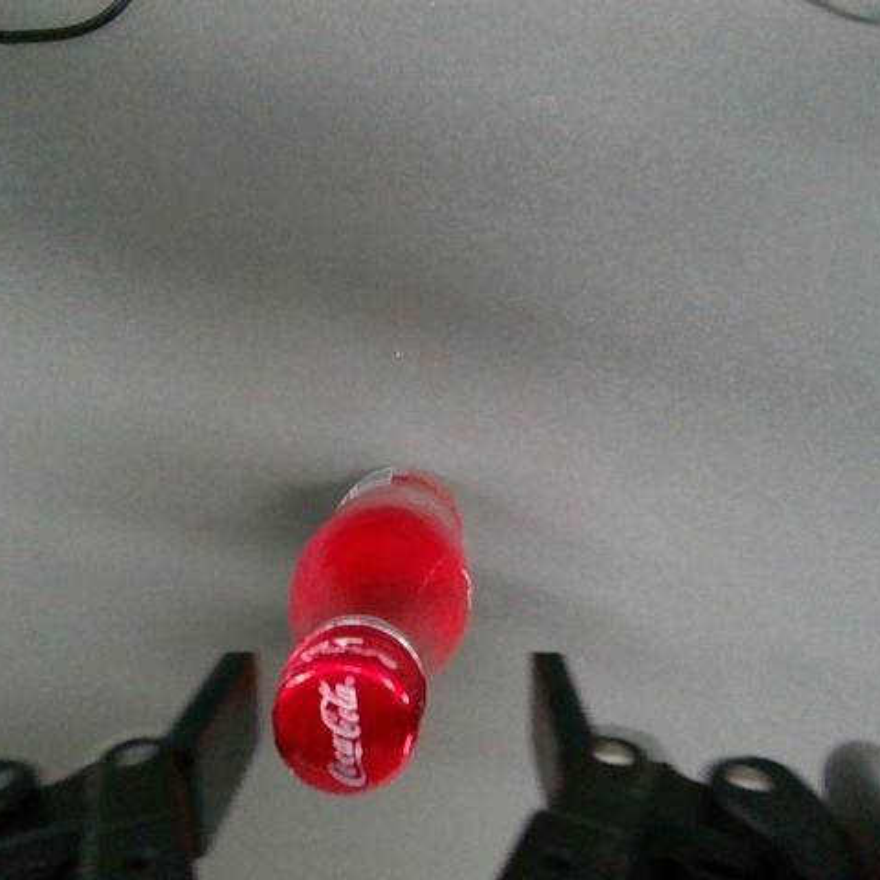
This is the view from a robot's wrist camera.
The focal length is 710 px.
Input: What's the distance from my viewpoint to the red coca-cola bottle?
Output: Roughly 154 mm
